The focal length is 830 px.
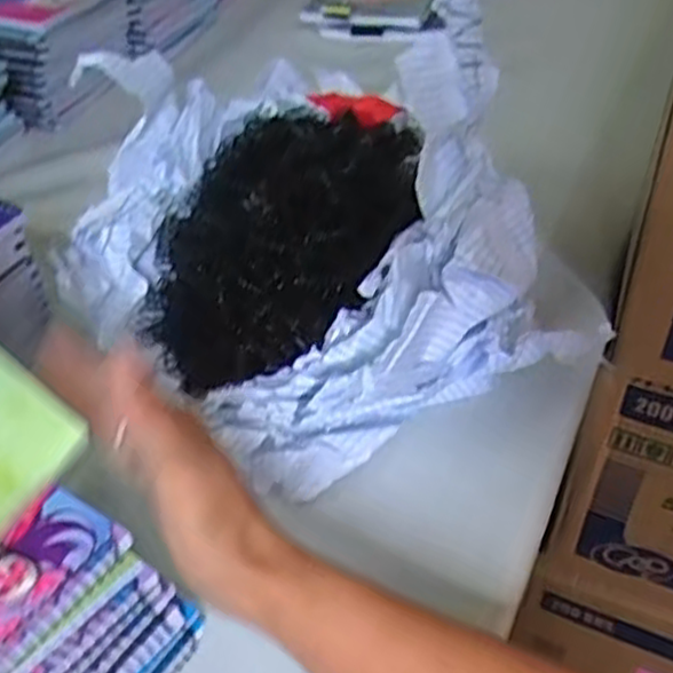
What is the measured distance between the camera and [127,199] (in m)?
0.55

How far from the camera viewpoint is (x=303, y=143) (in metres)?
0.50

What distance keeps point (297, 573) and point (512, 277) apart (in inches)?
10.07

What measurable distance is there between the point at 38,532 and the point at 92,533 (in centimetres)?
2.4

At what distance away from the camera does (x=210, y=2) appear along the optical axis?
102.3 cm

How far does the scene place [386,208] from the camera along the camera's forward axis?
50.8cm

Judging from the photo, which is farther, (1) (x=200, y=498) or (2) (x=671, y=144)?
(2) (x=671, y=144)

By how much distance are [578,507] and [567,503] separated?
0.43 inches

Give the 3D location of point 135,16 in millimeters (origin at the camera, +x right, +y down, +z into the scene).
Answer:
(-222, -354, 911)

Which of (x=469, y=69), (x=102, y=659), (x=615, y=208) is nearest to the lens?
(x=102, y=659)

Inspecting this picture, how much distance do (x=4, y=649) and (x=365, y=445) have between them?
0.24m

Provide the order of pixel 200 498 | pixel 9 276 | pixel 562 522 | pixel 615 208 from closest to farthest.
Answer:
pixel 200 498, pixel 9 276, pixel 615 208, pixel 562 522

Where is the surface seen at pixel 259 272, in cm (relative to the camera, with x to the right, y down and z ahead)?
(-4.9, -4.0, 52.3)

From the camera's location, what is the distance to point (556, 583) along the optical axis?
2.767 ft

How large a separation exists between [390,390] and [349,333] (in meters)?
0.04

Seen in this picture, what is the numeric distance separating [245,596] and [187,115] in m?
0.38

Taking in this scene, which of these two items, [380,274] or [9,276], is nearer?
[380,274]

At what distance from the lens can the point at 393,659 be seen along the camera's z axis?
1.045 ft

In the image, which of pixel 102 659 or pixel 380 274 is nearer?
pixel 102 659

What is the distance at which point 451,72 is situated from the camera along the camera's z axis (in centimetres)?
46.5

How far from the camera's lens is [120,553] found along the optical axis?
1.184ft

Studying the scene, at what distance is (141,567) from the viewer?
0.36 metres

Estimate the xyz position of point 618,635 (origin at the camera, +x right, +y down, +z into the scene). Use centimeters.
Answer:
(28.7, 30.5, 84.8)
